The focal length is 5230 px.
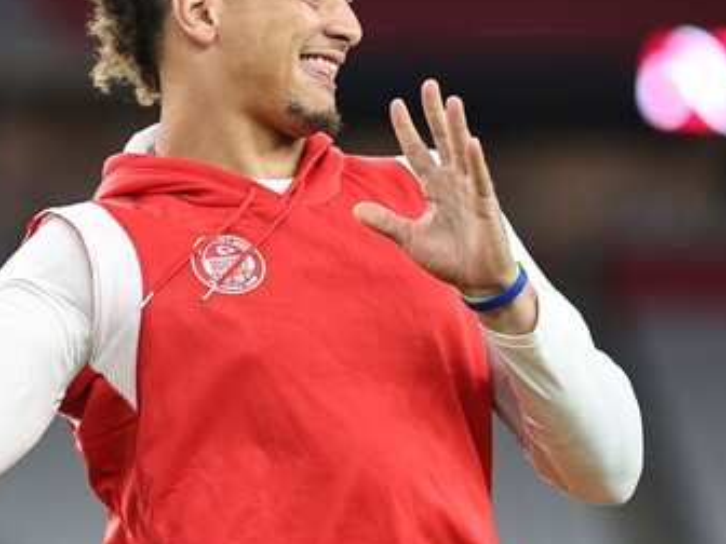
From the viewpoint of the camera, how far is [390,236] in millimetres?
6144

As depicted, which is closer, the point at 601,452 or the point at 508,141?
the point at 601,452

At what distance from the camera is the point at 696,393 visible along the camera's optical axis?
43.7 meters

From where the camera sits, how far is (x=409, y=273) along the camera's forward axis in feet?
21.4

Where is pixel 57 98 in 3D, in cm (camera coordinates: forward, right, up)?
(4738, -277, 158)

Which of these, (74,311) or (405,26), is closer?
(74,311)

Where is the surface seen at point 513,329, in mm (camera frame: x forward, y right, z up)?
(6128, 176, -67)

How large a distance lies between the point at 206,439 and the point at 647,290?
127ft

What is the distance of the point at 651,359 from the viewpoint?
4411cm

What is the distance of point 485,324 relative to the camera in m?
6.18

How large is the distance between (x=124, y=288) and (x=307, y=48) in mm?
476

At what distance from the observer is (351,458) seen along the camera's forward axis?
6.24 metres

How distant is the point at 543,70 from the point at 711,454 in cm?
406

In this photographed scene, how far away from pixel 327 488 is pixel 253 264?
0.34 m

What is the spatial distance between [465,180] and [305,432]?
40cm

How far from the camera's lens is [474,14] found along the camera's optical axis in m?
45.1

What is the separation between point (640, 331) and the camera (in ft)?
145

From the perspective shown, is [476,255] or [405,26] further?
[405,26]

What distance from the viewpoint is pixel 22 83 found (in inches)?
1829

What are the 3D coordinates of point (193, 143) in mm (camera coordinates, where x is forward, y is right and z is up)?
(6852, -222, 169)

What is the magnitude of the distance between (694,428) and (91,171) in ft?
22.9
